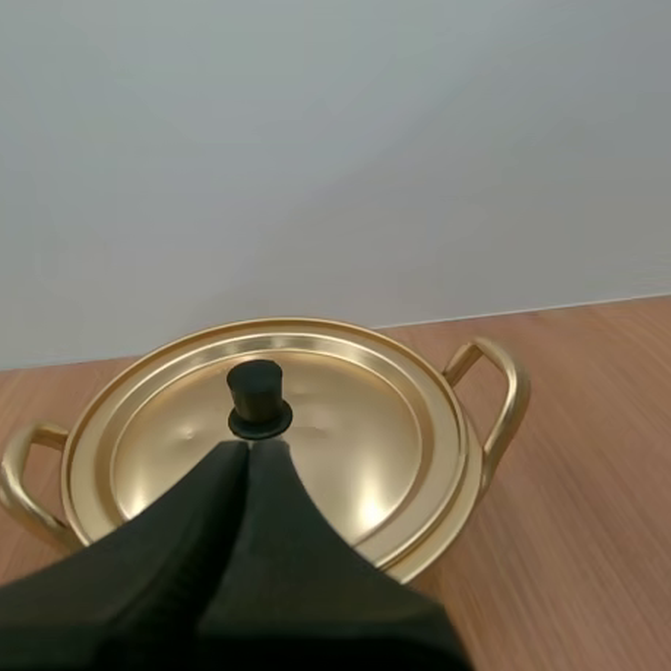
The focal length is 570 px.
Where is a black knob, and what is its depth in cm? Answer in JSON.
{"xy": [258, 395], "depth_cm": 22.5}
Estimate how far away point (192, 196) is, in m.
0.385
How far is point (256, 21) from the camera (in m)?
0.334
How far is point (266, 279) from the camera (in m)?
0.422
